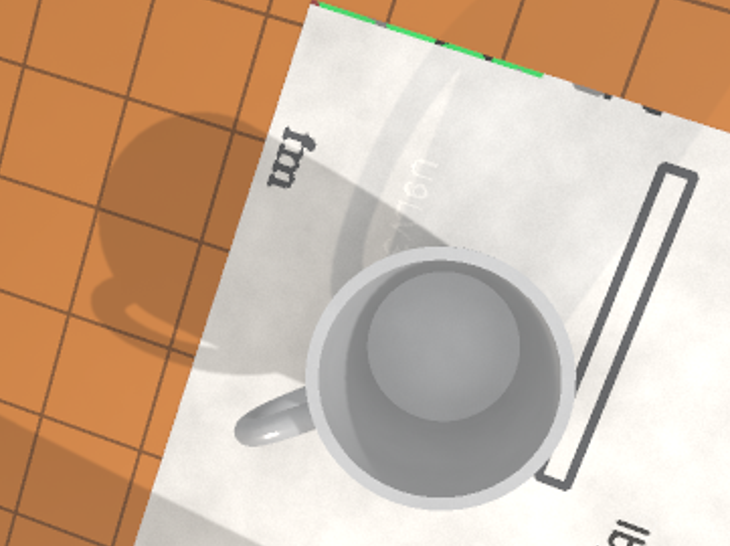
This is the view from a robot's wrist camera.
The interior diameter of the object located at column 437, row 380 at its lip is 7.5 cm.
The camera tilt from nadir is 6°.
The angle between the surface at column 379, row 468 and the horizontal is 88°.
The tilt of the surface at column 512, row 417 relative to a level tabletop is 84°.
